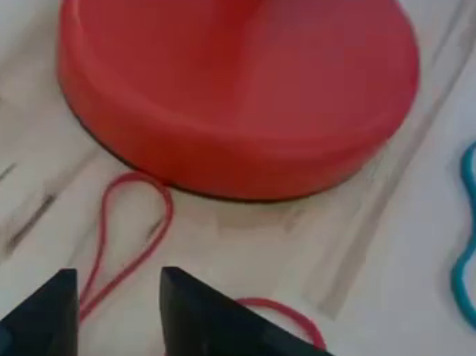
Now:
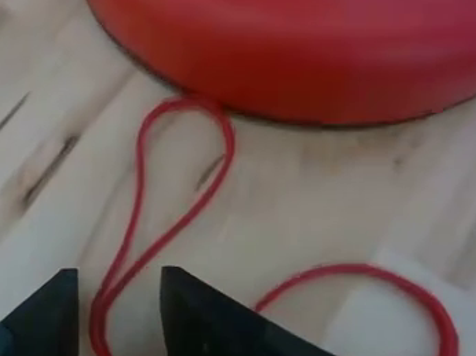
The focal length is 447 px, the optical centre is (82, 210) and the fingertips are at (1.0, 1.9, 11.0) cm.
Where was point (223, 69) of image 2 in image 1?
[164, 155]
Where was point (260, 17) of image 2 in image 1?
[189, 123]
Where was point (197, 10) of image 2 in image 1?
[145, 114]
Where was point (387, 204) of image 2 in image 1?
[280, 256]
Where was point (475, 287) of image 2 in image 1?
[338, 318]
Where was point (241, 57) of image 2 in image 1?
[176, 148]
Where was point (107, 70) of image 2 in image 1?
[78, 149]
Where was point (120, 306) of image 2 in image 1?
[86, 326]
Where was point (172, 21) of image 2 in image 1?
[128, 120]
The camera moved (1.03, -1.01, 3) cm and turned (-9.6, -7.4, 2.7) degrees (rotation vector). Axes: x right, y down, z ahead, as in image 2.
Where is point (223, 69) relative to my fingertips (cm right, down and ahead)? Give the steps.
Same point in image 1: (164, 155)
Lens distortion: small
With the camera's turn undone = (164, 155) rotated by (9.6, 7.4, -2.7) degrees = (225, 68)
Shift in x = 225 - 223 = 2 px, too small to triangulate
Estimated depth ~ 10.6 cm
Right of the camera = (x - centre x) * depth / focal length = (223 - 82) * 10.6 / 447 = 3.3 cm
Down from the camera = (y - centre y) * depth / focal length = (69 - 210) * 10.6 / 447 = -3.3 cm
Offset = (right, down, depth) - fingertips = (3.3, -3.3, 10.6) - (1.0, 1.9, 11.0) = (2.3, -5.2, -0.4) cm
Between the fingers? no
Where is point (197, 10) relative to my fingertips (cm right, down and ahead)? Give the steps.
Same point in image 1: (145, 114)
Lens distortion: small, but the point shifts too little to triangulate reliably
Estimated depth ~ 10.2 cm
Right of the camera = (x - centre x) * depth / focal length = (197 - 82) * 10.2 / 447 = 2.6 cm
Down from the camera = (y - centre y) * depth / focal length = (10 - 210) * 10.2 / 447 = -4.6 cm
Offset = (right, down, depth) - fingertips = (2.6, -4.6, 10.2) - (1.0, 1.9, 11.0) = (1.6, -6.5, -0.8) cm
Between the fingers? no
